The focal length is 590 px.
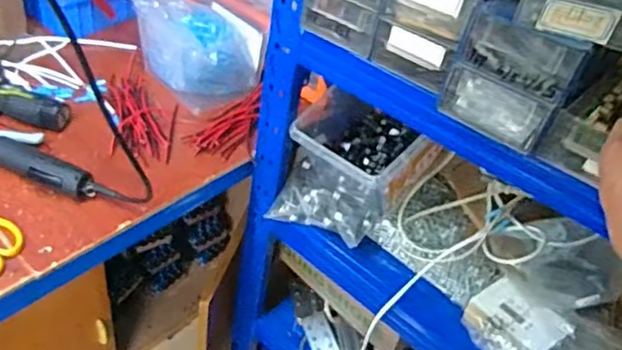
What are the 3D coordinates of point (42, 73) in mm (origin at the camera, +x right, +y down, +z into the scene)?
(-447, -171, 935)

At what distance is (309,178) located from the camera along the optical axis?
90.3 centimetres

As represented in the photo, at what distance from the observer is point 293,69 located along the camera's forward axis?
2.464 ft

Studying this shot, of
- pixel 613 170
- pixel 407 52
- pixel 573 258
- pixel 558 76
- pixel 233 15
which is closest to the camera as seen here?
pixel 613 170

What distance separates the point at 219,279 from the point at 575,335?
507 mm

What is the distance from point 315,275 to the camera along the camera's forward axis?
1008 mm

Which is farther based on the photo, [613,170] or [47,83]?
[47,83]

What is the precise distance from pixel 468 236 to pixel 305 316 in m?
0.394

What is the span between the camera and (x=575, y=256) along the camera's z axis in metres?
0.782

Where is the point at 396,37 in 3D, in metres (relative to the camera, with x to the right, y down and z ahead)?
(0.081, -0.139, 0.641)

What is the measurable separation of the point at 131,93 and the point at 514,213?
0.577 metres

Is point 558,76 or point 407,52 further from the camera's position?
point 407,52

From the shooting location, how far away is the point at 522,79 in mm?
560

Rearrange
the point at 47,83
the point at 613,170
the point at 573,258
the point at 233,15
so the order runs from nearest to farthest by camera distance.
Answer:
the point at 613,170 → the point at 573,258 → the point at 47,83 → the point at 233,15

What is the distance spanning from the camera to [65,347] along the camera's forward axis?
1.077 metres

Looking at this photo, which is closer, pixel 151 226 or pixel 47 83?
pixel 151 226

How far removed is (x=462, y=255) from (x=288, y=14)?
0.387 meters

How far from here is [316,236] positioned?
906mm

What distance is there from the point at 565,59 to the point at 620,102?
9.5cm

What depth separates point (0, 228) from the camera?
2.239ft

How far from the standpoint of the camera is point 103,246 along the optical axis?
2.351 feet

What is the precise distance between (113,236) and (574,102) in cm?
51.8

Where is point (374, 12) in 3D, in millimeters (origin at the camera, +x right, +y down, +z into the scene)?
(60, -167, 646)
